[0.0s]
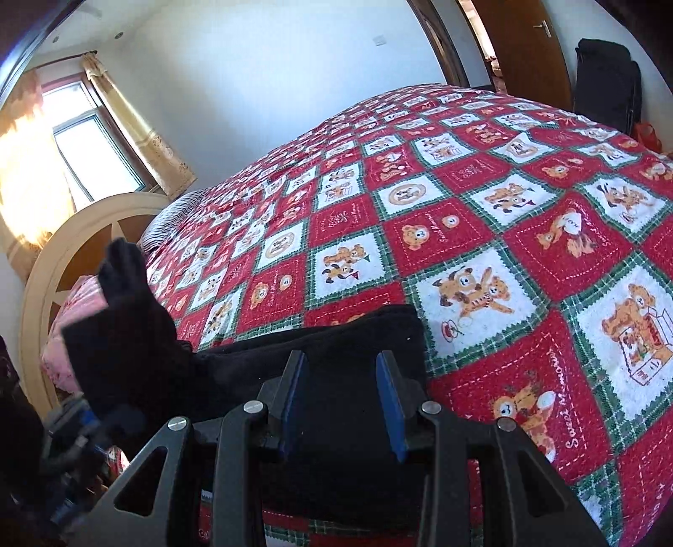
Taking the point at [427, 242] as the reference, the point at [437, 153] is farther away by 133 mm.
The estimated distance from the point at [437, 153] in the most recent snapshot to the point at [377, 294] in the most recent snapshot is 303 mm.
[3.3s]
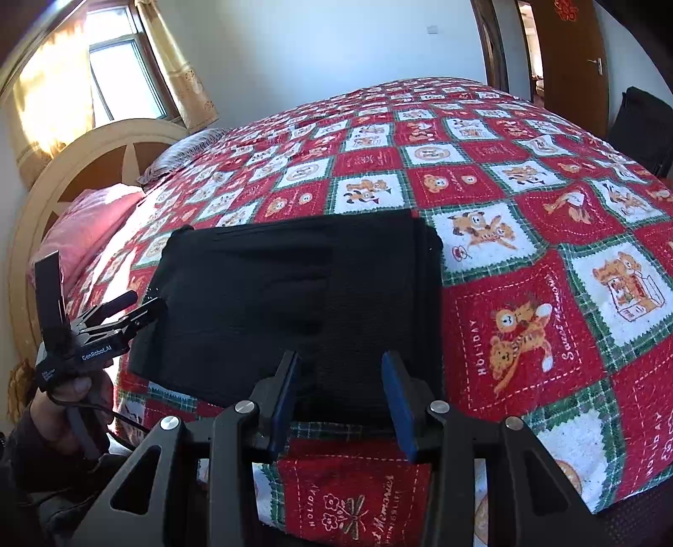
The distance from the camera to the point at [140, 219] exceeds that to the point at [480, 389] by 501 mm.
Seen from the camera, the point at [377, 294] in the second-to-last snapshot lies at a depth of 222 mm.
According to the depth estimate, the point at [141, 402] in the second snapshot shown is 195 mm from the camera.
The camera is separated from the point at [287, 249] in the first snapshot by 351 mm.
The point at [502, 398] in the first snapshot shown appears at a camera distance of 114 mm.
